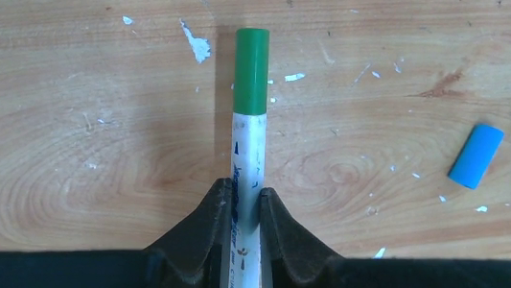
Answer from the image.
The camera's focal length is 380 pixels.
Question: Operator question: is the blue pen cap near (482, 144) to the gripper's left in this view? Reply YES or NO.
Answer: NO

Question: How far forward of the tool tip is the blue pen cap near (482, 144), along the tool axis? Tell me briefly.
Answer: 3.5 cm forward.

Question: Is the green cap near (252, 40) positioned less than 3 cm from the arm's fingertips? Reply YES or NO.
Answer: NO

